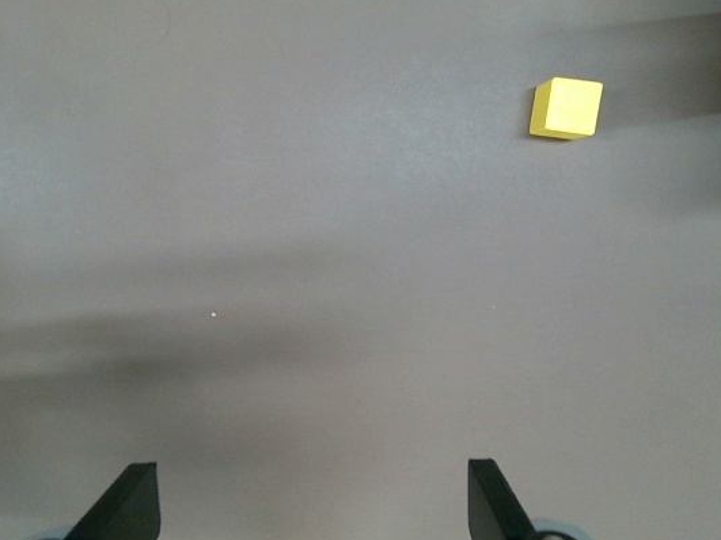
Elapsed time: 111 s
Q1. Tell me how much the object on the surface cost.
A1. The photo can't show what it cost, so I can't tell.

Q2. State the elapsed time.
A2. 111 s

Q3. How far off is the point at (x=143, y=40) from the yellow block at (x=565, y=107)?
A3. About 43.2cm

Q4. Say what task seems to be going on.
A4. Probably reaching for a block

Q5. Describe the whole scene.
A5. A small yellow block sits towards the upper right of a plain grey surface, with soft shadows falling across it. Two black gripper fingers poke in from the bottom edge. The rest of the surface is empty apart from a few tiny specks.

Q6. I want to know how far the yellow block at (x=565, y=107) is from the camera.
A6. About 51.1cm

